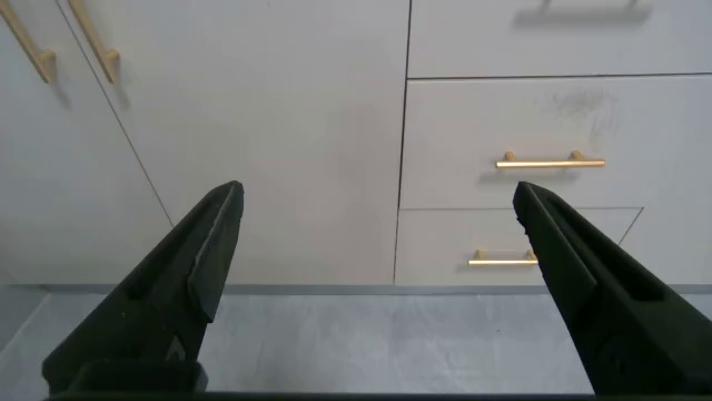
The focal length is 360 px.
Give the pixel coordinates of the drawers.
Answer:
[534,145]

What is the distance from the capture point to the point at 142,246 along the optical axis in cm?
75.0
